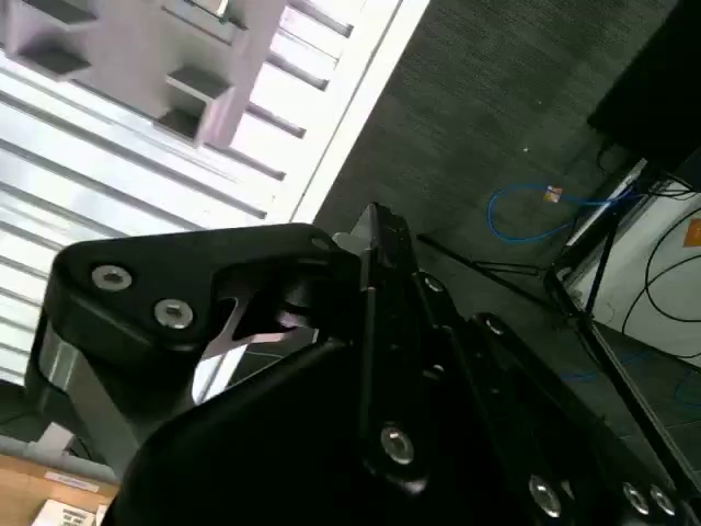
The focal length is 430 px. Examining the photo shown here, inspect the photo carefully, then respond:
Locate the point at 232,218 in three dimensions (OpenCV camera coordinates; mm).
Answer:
(-103, -37, 384)

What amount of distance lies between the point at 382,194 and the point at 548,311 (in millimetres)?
736

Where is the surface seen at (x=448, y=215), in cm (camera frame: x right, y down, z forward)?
(30.2, -13.9, 132.5)

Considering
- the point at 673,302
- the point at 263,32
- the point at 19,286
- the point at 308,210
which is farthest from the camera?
the point at 673,302

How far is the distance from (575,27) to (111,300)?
126.8 centimetres

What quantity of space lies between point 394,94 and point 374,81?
892 millimetres

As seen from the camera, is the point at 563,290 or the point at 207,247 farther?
the point at 563,290

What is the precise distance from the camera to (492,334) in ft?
0.38

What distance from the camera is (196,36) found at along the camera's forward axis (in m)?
0.30

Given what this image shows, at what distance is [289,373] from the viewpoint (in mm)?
78

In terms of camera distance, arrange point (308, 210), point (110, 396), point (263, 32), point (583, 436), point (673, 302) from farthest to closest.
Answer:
1. point (673, 302)
2. point (308, 210)
3. point (263, 32)
4. point (583, 436)
5. point (110, 396)

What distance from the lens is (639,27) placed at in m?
1.03

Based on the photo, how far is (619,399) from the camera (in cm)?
171.1

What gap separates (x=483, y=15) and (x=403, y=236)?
1104 millimetres

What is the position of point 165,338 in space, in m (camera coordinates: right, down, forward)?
(-0.030, 0.012, 0.070)

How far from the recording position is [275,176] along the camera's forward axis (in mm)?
362

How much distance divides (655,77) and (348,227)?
2.954ft

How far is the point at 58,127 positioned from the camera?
34.4 cm

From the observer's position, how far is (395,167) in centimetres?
125.0

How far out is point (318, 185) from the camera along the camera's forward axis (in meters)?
0.36

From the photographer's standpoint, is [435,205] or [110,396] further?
[435,205]

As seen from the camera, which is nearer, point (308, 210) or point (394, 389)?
point (394, 389)

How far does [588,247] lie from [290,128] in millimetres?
1297
